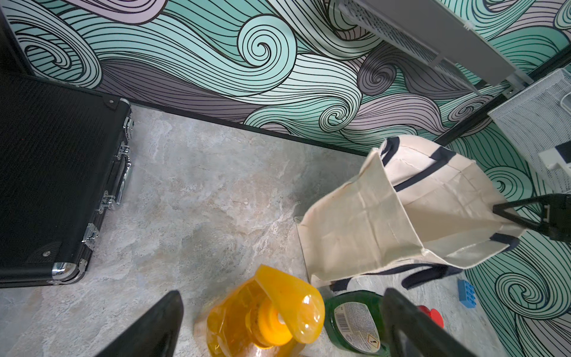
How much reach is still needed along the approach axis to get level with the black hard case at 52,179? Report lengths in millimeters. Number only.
183
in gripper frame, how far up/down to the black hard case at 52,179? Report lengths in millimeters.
down by 31
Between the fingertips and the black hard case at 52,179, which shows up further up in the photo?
The black hard case at 52,179
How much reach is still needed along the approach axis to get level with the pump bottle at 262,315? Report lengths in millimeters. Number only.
31
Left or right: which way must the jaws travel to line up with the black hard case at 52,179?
left
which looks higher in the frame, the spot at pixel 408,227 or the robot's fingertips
The spot at pixel 408,227
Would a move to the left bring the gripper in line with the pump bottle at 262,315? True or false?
True
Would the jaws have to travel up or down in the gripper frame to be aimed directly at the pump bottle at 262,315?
down
